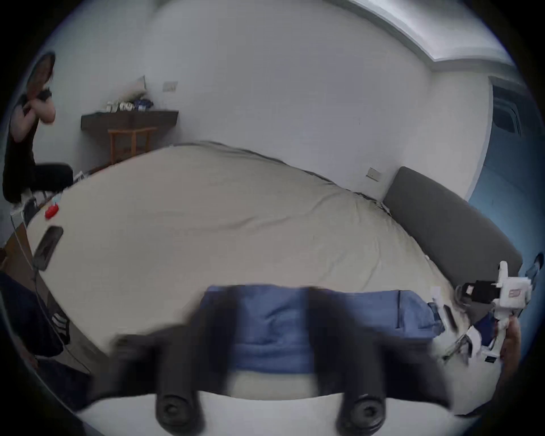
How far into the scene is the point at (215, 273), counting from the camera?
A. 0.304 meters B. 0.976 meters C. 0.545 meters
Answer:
A.
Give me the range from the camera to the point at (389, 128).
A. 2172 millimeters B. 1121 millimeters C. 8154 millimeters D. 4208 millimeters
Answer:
B.
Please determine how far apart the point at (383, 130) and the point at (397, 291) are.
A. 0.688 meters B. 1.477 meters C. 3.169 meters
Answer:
B.
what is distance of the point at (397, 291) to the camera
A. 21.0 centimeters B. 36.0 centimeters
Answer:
B.
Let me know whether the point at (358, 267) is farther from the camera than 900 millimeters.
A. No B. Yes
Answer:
A.
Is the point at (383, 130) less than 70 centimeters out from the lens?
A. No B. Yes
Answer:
A.
